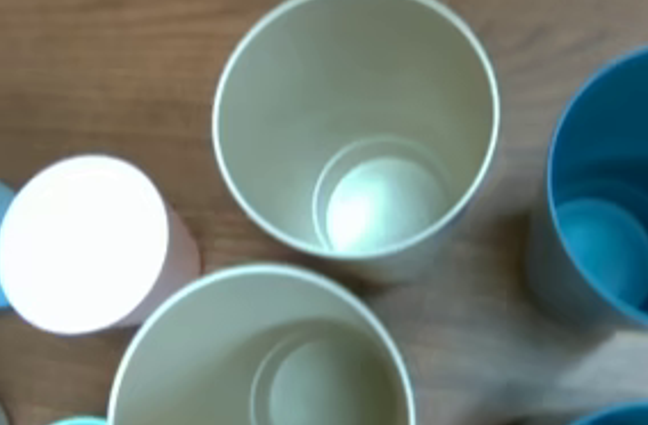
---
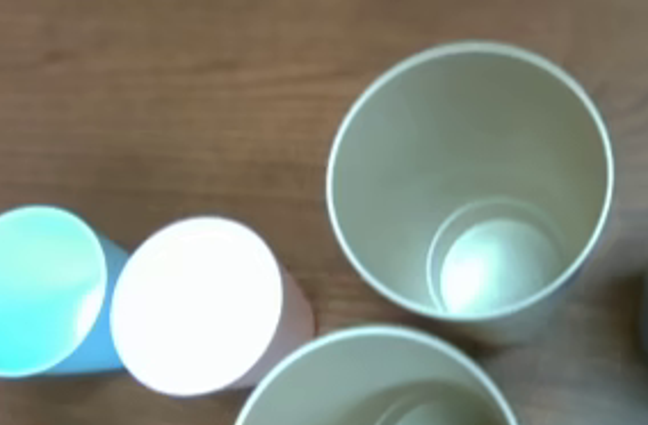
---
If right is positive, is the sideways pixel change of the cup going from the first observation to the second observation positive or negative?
positive
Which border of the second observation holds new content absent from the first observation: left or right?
left
